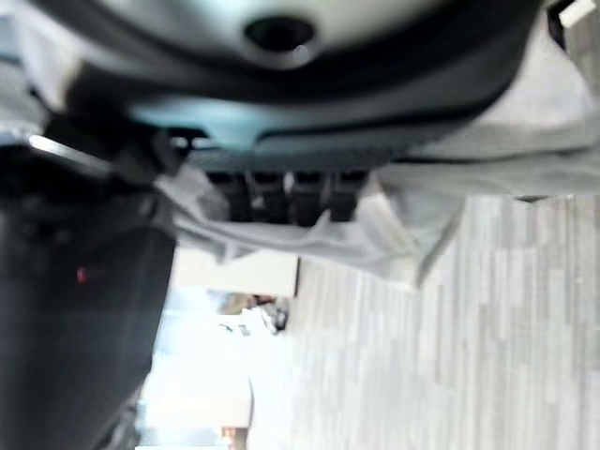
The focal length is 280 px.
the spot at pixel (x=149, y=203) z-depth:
6.4cm.
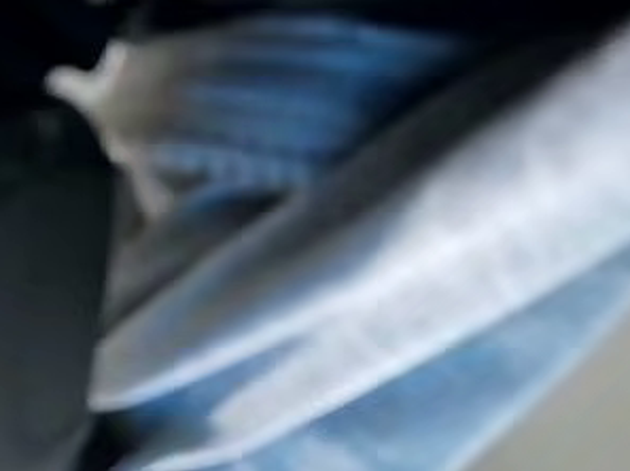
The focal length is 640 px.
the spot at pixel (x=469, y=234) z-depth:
7.4cm.
